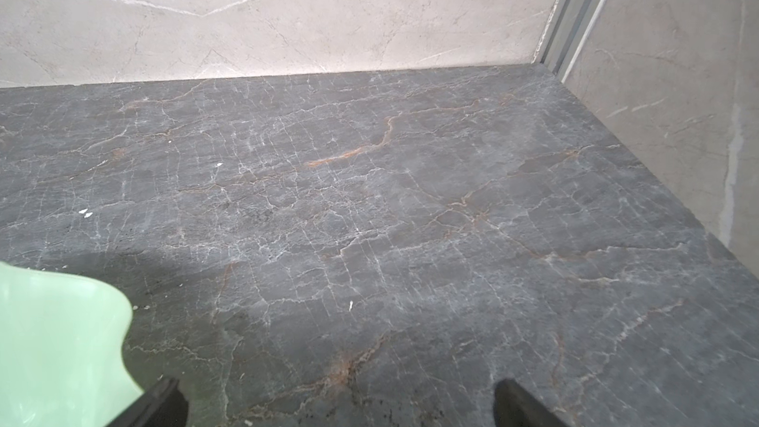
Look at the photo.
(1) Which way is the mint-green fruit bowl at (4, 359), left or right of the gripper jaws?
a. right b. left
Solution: b. left
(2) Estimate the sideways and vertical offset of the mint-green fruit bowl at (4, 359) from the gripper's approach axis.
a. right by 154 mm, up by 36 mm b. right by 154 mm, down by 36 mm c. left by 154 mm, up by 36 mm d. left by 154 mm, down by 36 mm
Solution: d. left by 154 mm, down by 36 mm
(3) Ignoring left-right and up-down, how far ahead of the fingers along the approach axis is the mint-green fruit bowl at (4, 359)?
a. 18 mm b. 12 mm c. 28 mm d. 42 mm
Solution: d. 42 mm
